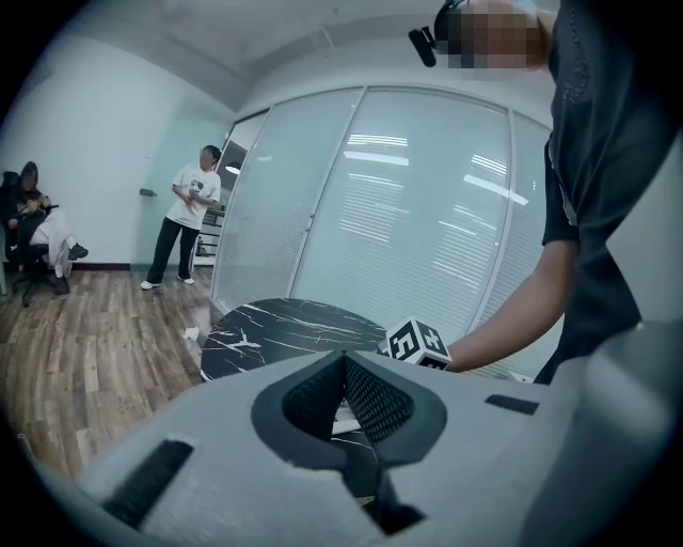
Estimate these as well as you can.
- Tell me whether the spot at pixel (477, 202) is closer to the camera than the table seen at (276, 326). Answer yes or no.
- no
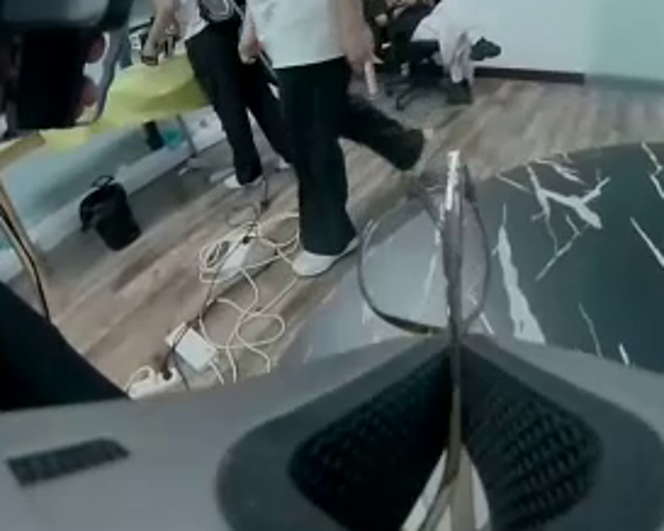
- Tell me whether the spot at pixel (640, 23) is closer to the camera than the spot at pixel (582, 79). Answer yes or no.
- yes
